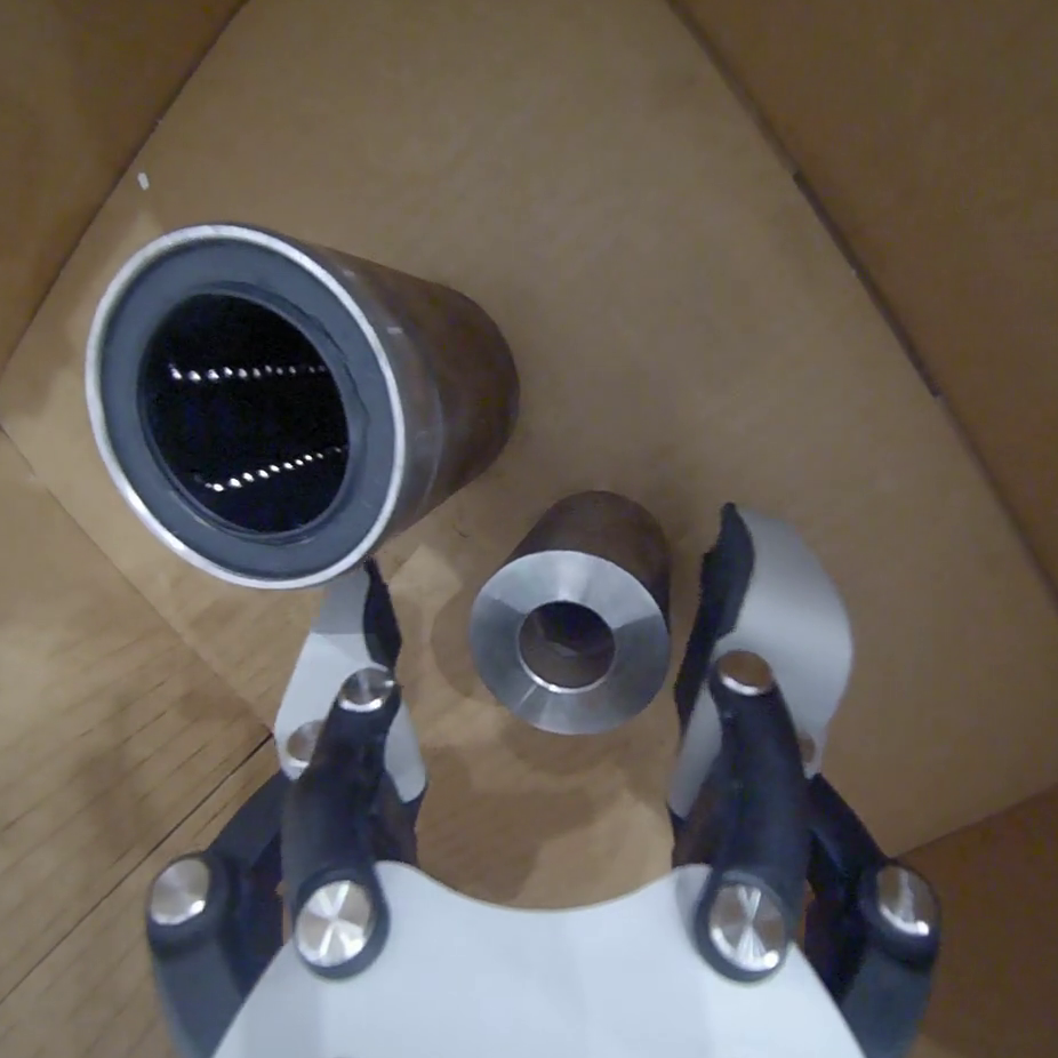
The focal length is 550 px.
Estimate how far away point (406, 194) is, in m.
0.12
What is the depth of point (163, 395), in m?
0.08
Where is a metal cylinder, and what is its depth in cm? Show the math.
Location: (567, 632)
Endpoints: (472, 611), (669, 613)
Size in the image = √((669 - 472)² + (613 - 611)²) = 197 px
Real size ≈ 3.7 cm
Depth = focal length × real size / size in the image = 550 × 3.7 / 197 = 10.3 cm
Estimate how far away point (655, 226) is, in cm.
11.8
